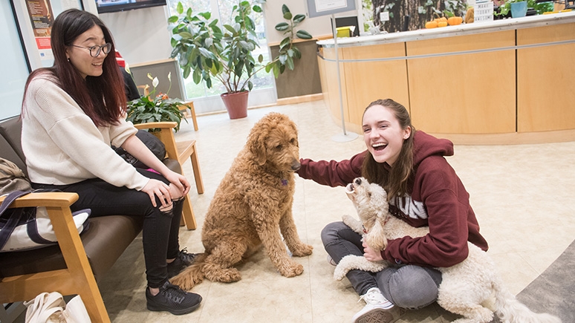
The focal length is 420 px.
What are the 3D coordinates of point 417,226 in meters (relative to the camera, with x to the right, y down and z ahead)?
(0.57, 0.28, 1.86)

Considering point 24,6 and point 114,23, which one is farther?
point 114,23

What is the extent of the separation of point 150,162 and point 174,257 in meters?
0.61

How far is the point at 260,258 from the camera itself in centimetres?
258

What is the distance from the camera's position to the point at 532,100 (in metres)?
3.86

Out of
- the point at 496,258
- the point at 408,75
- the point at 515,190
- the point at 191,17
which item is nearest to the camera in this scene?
the point at 496,258

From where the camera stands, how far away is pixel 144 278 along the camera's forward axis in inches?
99.5

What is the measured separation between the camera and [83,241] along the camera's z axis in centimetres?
179

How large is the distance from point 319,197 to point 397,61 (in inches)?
72.7

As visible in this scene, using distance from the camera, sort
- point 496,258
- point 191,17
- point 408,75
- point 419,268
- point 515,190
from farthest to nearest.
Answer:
point 191,17, point 408,75, point 515,190, point 496,258, point 419,268

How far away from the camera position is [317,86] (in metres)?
8.20

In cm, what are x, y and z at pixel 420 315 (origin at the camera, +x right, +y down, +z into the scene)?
(59, 68, 187)

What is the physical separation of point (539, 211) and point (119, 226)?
2.50 metres

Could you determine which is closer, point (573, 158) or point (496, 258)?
point (496, 258)

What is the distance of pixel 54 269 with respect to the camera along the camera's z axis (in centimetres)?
175

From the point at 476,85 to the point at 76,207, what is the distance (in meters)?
3.54

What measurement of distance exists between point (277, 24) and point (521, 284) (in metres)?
6.80

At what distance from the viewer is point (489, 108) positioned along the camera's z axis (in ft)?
13.1

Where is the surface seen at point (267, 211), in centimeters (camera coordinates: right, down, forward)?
(-11, 27, 226)

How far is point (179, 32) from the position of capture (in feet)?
23.6

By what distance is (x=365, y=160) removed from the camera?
6.65 ft

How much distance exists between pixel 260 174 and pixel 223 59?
18.2 ft
